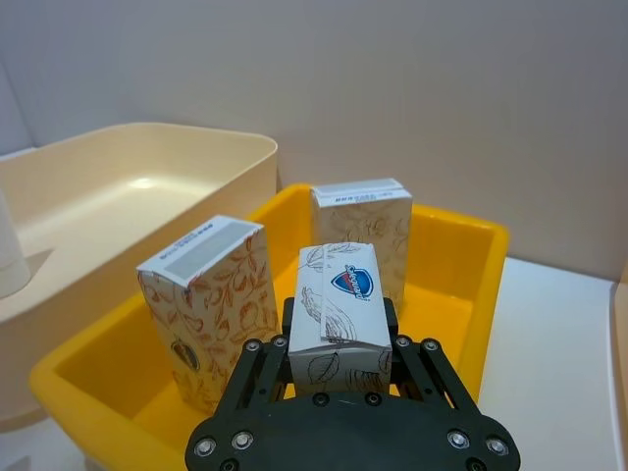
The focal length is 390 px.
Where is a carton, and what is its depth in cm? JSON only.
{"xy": [206, 285], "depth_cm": 17.9}
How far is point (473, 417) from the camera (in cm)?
11.3
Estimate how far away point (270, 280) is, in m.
0.23
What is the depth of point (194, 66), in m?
0.44
